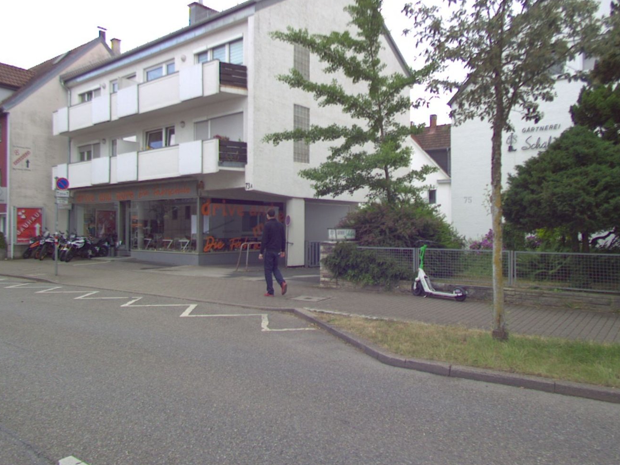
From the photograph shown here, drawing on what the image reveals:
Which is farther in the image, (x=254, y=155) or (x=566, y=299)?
(x=254, y=155)

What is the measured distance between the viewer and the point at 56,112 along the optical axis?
23847mm

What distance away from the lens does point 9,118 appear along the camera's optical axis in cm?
2343

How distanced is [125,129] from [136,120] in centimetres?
139

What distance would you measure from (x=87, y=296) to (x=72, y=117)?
47.8 feet

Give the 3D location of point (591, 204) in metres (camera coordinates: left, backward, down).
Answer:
(-4.71, -7.93, -0.47)

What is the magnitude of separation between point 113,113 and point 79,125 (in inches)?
121

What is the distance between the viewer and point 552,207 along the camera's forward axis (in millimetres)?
8284

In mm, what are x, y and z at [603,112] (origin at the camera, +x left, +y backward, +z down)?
(-6145, -9843, -2440)

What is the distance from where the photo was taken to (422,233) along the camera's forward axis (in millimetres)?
12477

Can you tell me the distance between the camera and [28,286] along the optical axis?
546 inches

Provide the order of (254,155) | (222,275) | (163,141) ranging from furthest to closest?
(163,141) → (254,155) → (222,275)

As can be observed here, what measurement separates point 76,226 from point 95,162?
17.1 feet

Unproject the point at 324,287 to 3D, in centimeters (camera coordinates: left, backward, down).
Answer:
(-35, -1140, 128)

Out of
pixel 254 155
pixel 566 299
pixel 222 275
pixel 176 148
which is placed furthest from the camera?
pixel 176 148

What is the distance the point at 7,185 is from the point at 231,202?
12.1 meters

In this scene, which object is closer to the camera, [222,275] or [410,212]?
[410,212]

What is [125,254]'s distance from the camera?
22713 millimetres

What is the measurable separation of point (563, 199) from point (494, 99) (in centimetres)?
297

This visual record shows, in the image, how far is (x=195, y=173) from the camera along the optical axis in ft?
55.6

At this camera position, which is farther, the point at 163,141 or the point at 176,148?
the point at 163,141

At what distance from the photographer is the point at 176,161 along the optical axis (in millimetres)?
17740

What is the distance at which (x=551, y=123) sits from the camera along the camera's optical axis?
684 inches
